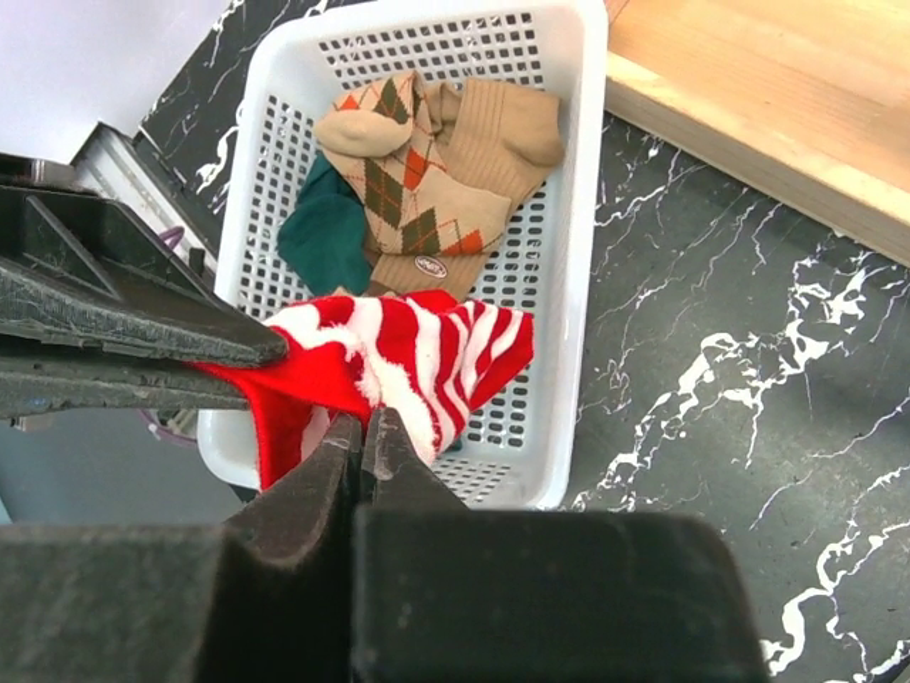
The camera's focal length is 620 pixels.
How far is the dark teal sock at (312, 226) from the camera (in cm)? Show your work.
Actual size ≈ 6.9 cm
Opposite edges: (279, 230), (364, 220)
Size in the image = √((364 − 279)² + (230 − 220)²) = 86 px
Distance = focal length × actual size / size in the image = 620 × 6.9 / 86 = 49.7 cm
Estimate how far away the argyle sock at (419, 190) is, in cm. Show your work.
Actual size ≈ 15.6 cm
Opposite edges: (348, 92), (464, 253)
Size in the image = √((464 − 348)² + (253 − 92)²) = 198 px
Distance = focal length × actual size / size in the image = 620 × 15.6 / 198 = 48.8 cm
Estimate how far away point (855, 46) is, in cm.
40.8
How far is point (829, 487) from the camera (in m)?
0.386
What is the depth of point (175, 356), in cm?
13.3
